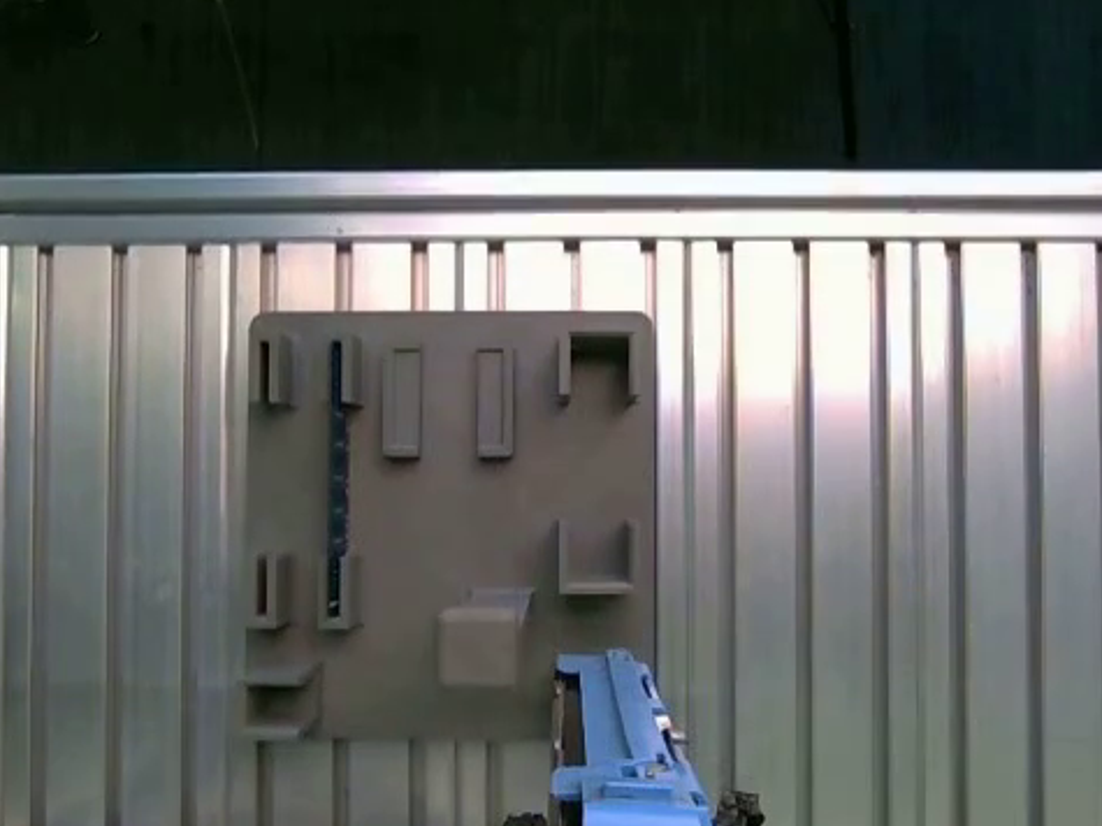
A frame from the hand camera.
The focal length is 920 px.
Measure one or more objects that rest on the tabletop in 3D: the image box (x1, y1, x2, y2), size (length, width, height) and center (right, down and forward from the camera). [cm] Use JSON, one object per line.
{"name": "gray plastic board", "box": [244, 313, 657, 740], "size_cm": [21.3, 20.5, 14.2], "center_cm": [-5.2, 4.9, 39.9]}

